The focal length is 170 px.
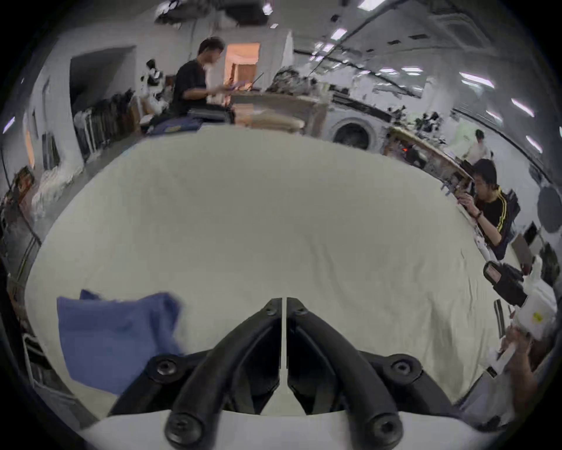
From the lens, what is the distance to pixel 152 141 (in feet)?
1.774

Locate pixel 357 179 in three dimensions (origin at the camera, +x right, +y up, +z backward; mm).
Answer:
(269, 161, -535)

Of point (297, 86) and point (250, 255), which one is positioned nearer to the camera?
point (250, 255)

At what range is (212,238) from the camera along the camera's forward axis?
10.93 inches

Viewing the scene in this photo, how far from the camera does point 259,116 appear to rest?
1.547 meters

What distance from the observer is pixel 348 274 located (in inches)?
10.87

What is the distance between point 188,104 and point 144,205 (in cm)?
133.4

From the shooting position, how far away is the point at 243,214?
0.331m

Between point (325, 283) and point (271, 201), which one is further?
point (271, 201)

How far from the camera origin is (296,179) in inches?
18.04

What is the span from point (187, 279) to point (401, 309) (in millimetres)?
381

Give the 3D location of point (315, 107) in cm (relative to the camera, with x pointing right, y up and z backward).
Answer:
(30.1, 102.4, -119.8)

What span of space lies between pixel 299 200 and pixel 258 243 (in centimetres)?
16.3

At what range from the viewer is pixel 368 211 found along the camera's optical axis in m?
0.417

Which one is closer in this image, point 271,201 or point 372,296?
point 372,296

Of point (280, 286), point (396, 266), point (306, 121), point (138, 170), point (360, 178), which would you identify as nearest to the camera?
point (280, 286)

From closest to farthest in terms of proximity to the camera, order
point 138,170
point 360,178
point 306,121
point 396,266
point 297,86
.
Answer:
point 396,266, point 138,170, point 360,178, point 297,86, point 306,121

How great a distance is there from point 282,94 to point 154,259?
156.8 centimetres

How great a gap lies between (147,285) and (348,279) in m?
0.337

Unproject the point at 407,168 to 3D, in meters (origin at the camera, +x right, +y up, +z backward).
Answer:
(0.802, 0.366, -0.824)

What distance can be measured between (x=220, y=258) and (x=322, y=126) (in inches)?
54.33

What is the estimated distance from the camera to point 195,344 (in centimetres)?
16.5

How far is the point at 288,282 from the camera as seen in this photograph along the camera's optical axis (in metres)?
0.250
